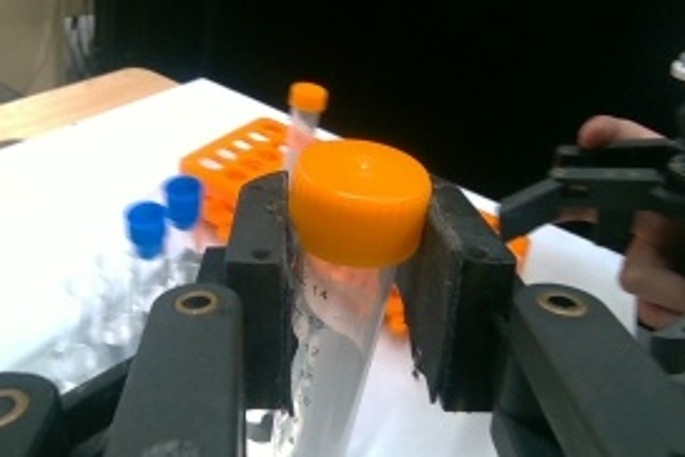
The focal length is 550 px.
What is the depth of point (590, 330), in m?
0.067
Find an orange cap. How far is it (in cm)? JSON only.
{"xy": [360, 202], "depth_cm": 8.6}
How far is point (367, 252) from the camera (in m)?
0.089
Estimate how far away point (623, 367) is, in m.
0.060
